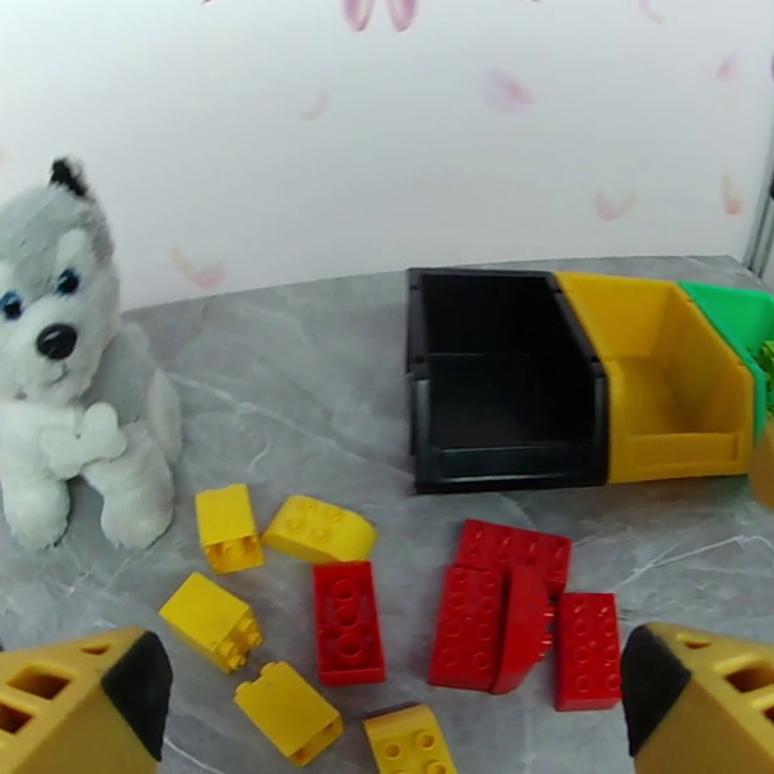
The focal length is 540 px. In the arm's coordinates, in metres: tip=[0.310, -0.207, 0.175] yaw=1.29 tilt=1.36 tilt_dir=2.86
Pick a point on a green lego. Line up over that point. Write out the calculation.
Green lego: at (773, 358)
Where the gripper would land: below the image
Error right in the image ≈ 0.333 m
Error up in the image ≈ 0.273 m
Image right, in the arm's axes = (cos(yaw), sin(yaw)) = (cos(1.29), sin(1.29)) = (0.277, 0.961)
Image up, in the arm's axes = (-sin(yaw), cos(yaw)) = (-0.961, 0.277)
Move = error right × image right + error up × image up = 0.333 × (0.277, 0.961) + 0.273 × (-0.961, 0.277) = (-0.170, 0.396) m
New position = tip + move = (0.310, -0.207) + (-0.170, 0.396) = (0.140, 0.189) m
Length of the move = √((-0.170)² + 0.396²) = 0.431 m
Lined up before moving (within 0.02 m)? 0.431 ≥ 0.02, so no
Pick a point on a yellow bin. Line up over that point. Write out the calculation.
Yellow bin: at (654, 376)
Where the gripper would land: below the image
Error right in the image ≈ 0.234 m
Error up in the image ≈ 0.309 m
Image right, in the arm's axes = (cos(yaw), sin(yaw)) = (cos(1.29), sin(1.29)) = (0.277, 0.961)
Image up, in the arm's axes = (-sin(yaw), cos(yaw)) = (-0.961, 0.277)
Move = error right × image right + error up × image up = 0.234 × (0.277, 0.961) + 0.309 × (-0.961, 0.277) = (-0.232, 0.310) m
New position = tip + move = (0.310, -0.207) + (-0.232, 0.310) = (0.078, 0.103) m
Length of the move = √((-0.232)² + 0.310²) = 0.387 m
Lined up before moving (within 0.02 m)? 0.387 ≥ 0.02, so no
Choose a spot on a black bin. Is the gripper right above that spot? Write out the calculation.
Black bin: at (502, 376)
Where the gripper would land: below the image
Error right in the image ≈ 0.090 m
Error up in the image ≈ 0.305 m
Image right, in the arm's axes = (cos(yaw), sin(yaw)) = (cos(1.29), sin(1.29)) = (0.277, 0.961)
Image up, in the arm's axes = (-sin(yaw), cos(yaw)) = (-0.961, 0.277)
Move = error right × image right + error up × image up = 0.090 × (0.277, 0.961) + 0.305 × (-0.961, 0.277) = (-0.268, 0.171) m
New position = tip + move = (0.310, -0.207) + (-0.268, 0.171) = (0.042, -0.036) m
Length of the move = √((-0.268)² + 0.171²) = 0.318 m
Lined up (within 0.02 m)? 0.318 ≥ 0.02, so no
